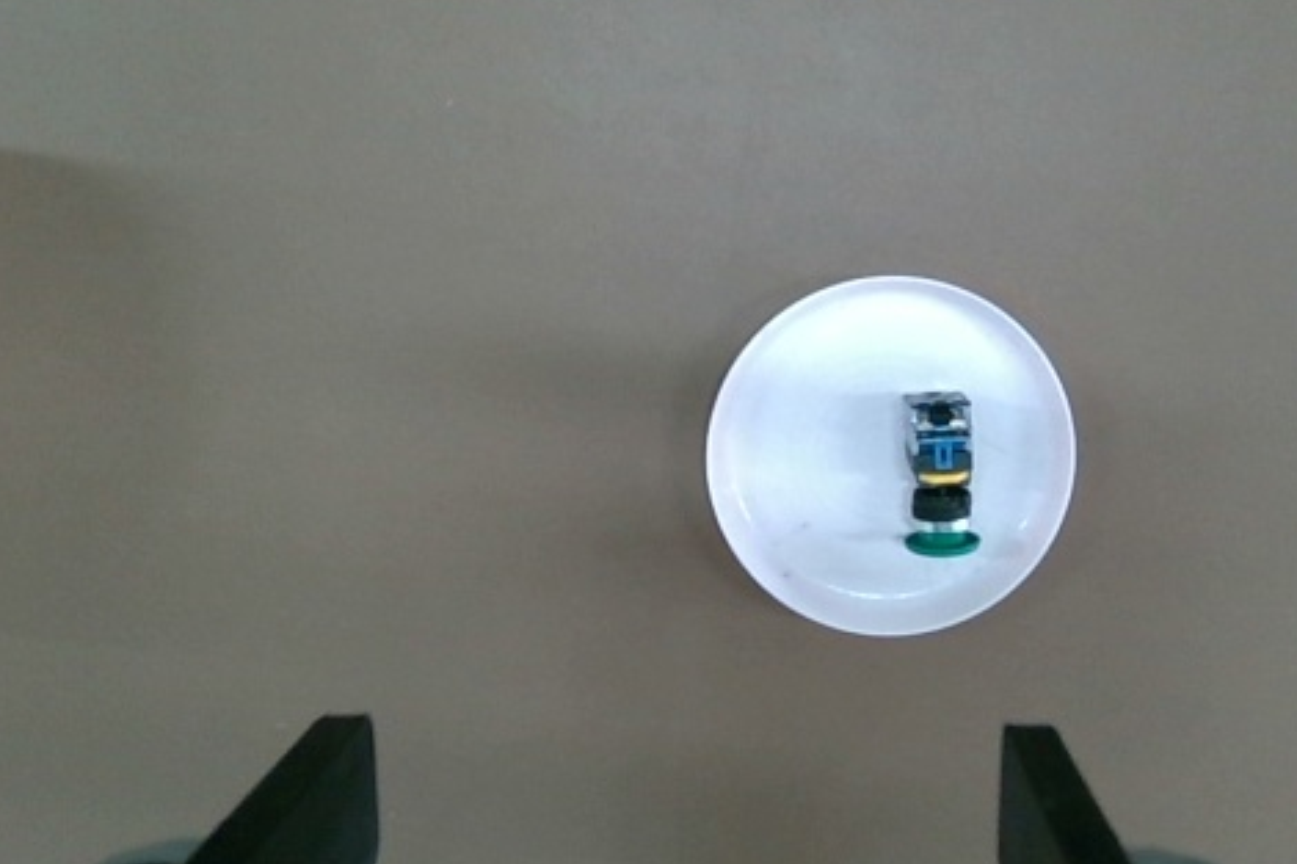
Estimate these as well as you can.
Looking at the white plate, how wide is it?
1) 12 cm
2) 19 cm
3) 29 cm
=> 2)
